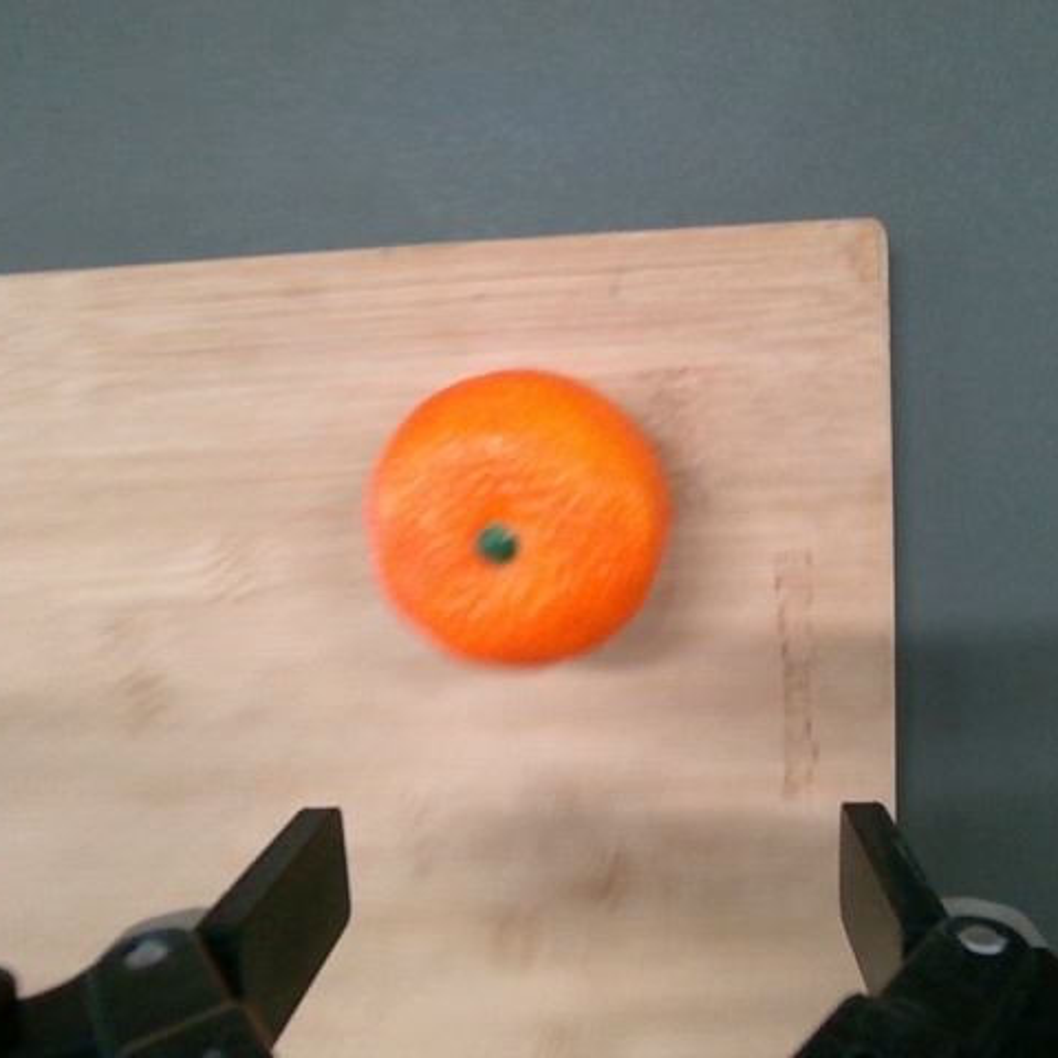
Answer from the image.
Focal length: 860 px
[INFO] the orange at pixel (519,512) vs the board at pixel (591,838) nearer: orange
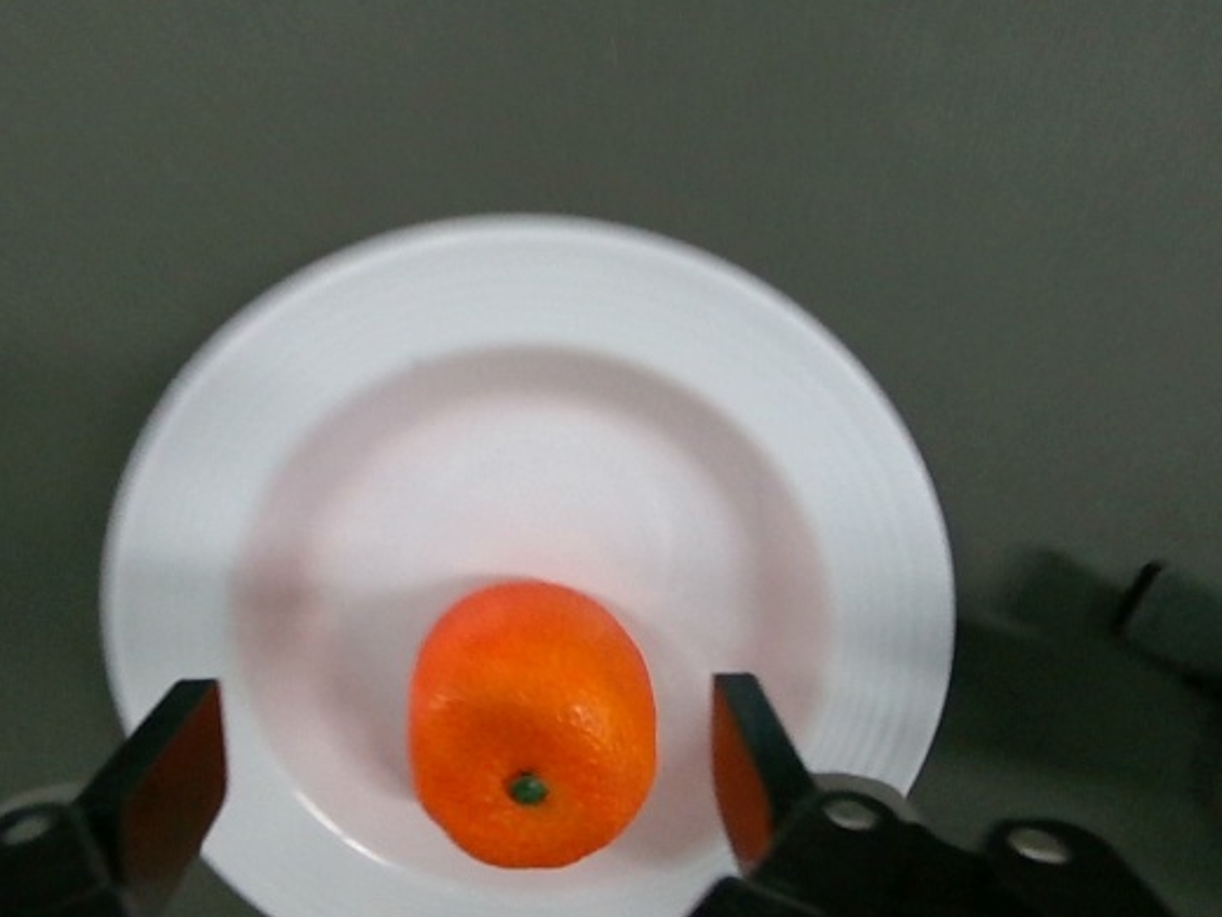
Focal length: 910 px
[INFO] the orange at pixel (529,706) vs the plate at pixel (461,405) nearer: orange
